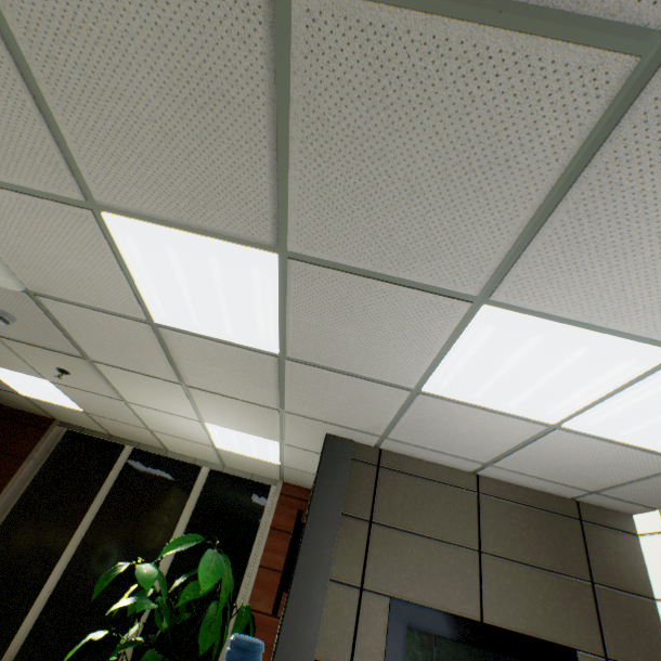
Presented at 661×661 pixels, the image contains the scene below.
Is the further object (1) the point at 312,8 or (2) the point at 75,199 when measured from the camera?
(2) the point at 75,199

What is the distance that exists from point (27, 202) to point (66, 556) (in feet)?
18.0

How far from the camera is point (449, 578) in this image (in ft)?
9.73

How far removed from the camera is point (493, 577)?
3.01 m

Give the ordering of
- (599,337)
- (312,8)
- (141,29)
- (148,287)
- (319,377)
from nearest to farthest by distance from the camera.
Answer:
(312,8) → (141,29) → (599,337) → (148,287) → (319,377)

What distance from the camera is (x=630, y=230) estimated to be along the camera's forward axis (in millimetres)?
1267

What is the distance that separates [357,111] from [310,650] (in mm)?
3427

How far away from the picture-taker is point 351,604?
2789mm

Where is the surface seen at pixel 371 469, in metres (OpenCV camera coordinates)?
(0.40, 1.37, 3.41)

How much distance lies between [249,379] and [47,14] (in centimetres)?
236

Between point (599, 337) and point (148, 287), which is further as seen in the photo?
point (148, 287)

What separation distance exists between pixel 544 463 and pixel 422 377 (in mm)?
1569

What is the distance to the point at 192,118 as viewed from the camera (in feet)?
4.25

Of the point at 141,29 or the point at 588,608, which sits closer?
the point at 141,29

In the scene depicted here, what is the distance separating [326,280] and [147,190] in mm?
939

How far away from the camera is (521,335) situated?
1.82 metres

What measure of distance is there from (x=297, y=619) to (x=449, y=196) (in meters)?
3.13

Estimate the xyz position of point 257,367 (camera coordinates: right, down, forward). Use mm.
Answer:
(-582, 298, 2762)

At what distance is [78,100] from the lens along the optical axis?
4.39 feet

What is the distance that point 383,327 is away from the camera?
2017 millimetres

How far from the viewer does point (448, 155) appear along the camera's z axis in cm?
120

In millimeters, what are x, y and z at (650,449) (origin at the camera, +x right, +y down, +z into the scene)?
(2216, 820, 2411)

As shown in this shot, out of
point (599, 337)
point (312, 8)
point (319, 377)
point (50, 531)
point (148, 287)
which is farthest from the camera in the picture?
point (50, 531)
